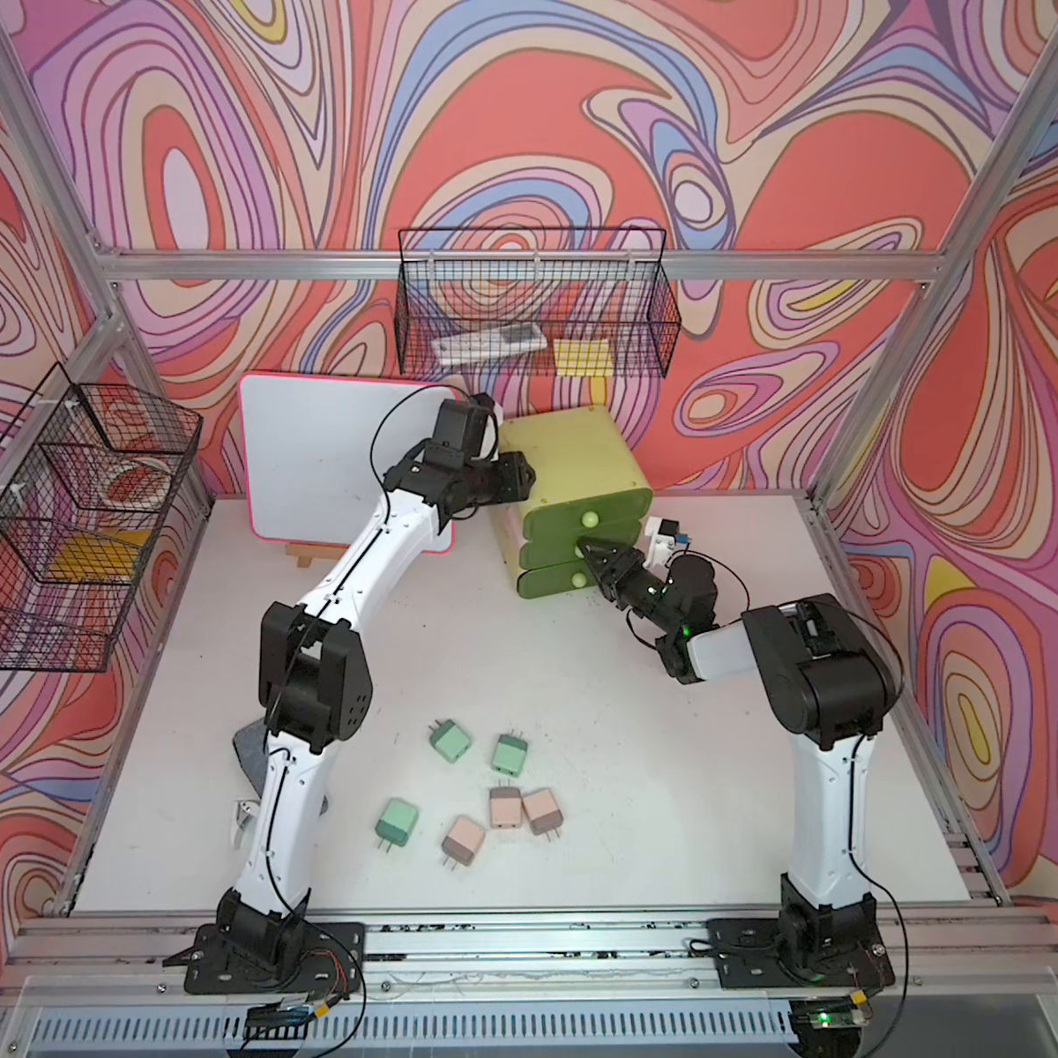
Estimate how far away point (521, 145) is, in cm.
82.0
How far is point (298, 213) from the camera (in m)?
0.879
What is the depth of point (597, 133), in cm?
81.0
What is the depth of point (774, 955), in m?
0.742
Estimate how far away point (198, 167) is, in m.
0.830
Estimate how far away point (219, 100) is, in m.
0.777
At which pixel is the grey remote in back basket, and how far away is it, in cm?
(489, 343), 90.5 cm
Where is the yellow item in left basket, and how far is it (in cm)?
(80, 555), 72.7 cm
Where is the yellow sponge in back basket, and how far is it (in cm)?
(596, 355), 92.7 cm
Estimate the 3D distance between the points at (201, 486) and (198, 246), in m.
0.453
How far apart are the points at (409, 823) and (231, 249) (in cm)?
82.2
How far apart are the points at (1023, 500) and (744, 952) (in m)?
0.641
